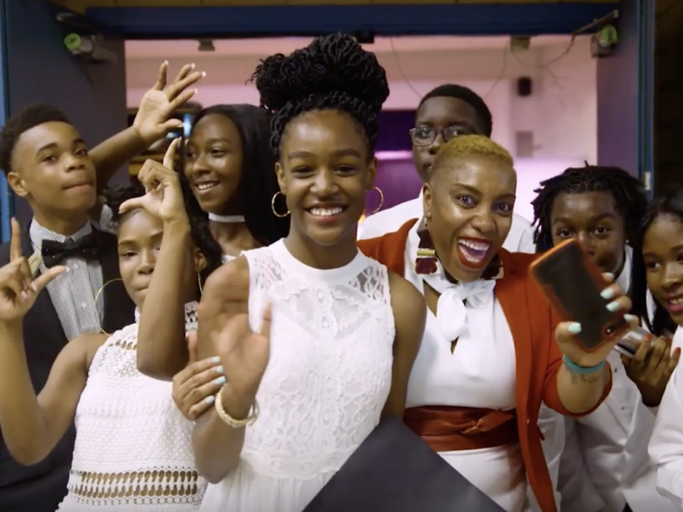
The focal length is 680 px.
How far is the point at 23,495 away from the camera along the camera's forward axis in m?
1.10

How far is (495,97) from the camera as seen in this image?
2664 millimetres

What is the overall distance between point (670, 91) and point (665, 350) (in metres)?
1.17

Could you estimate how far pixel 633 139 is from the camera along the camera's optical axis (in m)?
1.69

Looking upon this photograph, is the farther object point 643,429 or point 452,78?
point 452,78

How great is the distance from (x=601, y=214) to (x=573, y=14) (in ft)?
3.21

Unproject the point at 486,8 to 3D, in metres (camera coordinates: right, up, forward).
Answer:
(0.40, 0.68, 1.84)

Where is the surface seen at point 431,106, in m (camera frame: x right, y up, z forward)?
(0.18, 0.30, 1.35)

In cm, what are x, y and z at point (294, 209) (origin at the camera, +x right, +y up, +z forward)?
(-6, 6, 83)

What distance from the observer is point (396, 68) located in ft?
7.59

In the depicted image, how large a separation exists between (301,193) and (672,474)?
71 centimetres

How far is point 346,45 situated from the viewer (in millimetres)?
846

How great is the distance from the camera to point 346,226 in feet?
2.76

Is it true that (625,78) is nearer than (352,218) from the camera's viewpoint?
No

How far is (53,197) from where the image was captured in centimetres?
103

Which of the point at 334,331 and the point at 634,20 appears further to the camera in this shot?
the point at 634,20

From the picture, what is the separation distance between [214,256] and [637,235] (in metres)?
0.68

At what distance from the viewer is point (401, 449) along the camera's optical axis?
836mm

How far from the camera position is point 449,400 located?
0.93 metres

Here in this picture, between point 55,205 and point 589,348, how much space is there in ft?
2.54

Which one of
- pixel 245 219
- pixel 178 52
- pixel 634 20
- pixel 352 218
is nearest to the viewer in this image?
pixel 352 218

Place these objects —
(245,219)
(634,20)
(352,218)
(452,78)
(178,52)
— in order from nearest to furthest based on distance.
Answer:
(352,218) → (245,219) → (634,20) → (178,52) → (452,78)

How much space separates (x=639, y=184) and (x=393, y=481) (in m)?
0.75
